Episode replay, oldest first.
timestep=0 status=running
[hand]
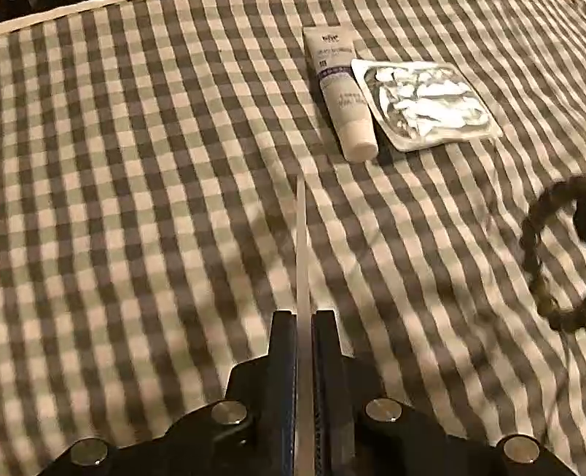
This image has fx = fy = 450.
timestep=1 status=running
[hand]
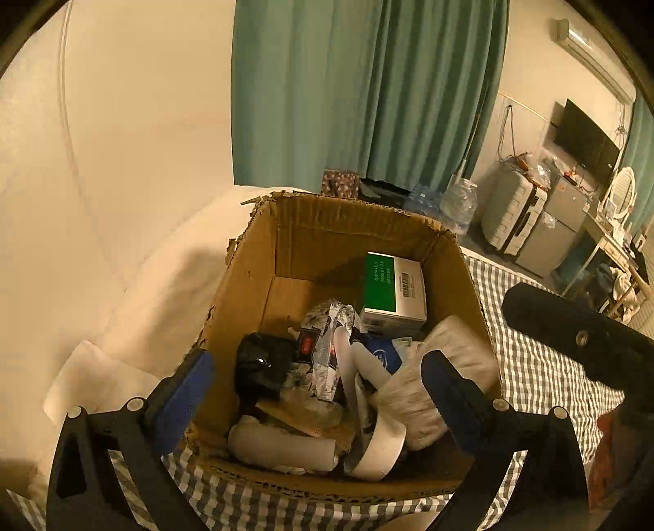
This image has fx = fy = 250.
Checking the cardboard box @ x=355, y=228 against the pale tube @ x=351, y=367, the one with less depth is the pale tube.
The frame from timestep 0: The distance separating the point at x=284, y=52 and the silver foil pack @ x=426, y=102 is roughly 0.10 m.
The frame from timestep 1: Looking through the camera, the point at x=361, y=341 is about 0.25 m away.
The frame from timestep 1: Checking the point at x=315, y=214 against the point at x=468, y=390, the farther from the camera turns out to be the point at x=315, y=214.
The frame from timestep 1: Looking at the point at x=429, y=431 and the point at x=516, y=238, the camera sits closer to the point at x=429, y=431.
